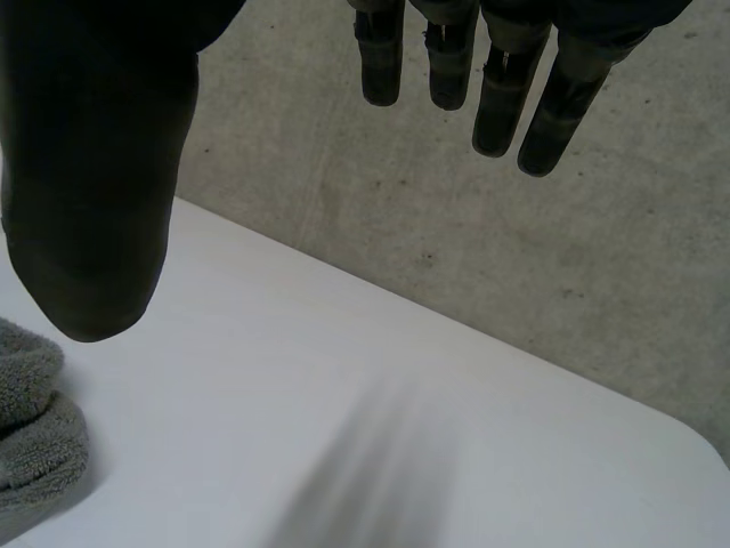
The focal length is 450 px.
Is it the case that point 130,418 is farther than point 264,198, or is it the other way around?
point 264,198

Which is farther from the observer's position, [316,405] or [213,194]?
[213,194]

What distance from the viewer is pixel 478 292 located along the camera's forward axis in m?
0.68

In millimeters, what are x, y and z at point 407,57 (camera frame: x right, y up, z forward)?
(65, 297, 626)

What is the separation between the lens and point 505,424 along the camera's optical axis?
50.3 centimetres

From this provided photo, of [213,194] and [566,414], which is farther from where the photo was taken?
[213,194]

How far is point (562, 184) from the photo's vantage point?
1.972 feet

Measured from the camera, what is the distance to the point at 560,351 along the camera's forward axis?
65.5 centimetres

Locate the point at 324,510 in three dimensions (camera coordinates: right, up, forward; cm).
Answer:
(-2.9, -18.9, 35.2)

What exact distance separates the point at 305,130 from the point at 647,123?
1.541ft

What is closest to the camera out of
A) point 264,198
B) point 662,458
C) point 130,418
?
point 130,418

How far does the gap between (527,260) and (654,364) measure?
223 mm

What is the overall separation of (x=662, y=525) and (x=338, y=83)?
66.6 centimetres

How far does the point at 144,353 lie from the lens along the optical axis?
0.43m

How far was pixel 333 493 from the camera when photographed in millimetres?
367

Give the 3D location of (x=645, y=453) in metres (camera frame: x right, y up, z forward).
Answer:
(0.338, -0.218, 0.529)

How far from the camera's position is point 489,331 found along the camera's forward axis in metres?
0.68

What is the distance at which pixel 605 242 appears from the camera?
1.973 feet

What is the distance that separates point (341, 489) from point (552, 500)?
213 millimetres

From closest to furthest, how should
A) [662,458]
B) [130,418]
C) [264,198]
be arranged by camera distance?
1. [130,418]
2. [662,458]
3. [264,198]

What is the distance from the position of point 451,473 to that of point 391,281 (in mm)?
344

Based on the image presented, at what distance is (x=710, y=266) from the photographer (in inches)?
22.35
